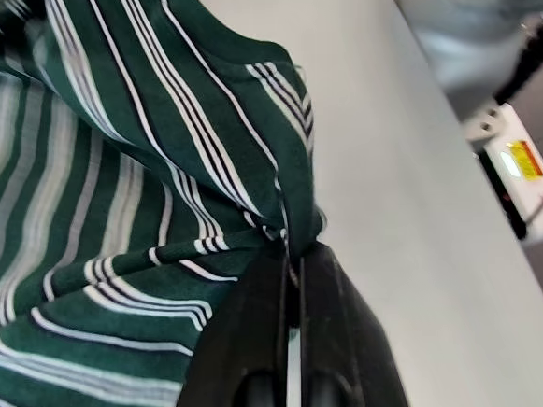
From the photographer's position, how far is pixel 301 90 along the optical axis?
14.0 centimetres

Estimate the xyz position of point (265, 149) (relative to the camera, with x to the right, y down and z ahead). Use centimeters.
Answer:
(-0.2, -2.1, 11.5)

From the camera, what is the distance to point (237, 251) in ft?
0.34

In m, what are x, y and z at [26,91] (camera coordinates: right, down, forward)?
(-0.138, -0.063, 0.170)

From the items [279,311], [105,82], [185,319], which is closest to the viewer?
[279,311]

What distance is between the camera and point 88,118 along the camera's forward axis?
0.14 meters

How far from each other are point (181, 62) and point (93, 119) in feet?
0.17

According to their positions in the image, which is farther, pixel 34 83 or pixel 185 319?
pixel 34 83

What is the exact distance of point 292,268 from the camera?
0.08 meters

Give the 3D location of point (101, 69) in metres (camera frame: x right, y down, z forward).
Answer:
(-0.082, -0.065, 0.145)

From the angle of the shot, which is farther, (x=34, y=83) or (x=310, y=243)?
(x=34, y=83)

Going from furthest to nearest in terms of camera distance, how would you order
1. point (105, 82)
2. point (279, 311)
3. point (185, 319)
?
point (105, 82), point (185, 319), point (279, 311)

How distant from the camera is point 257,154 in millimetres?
114

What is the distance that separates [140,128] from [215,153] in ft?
0.13

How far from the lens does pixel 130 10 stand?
16.1cm

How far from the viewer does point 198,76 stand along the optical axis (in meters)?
0.14

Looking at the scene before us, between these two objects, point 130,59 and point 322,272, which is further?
point 130,59

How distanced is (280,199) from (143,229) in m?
0.07

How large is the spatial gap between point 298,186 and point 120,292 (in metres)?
0.08

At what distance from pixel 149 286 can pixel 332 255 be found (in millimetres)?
70

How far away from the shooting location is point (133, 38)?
6.06 inches

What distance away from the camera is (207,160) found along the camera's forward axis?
11.6 cm
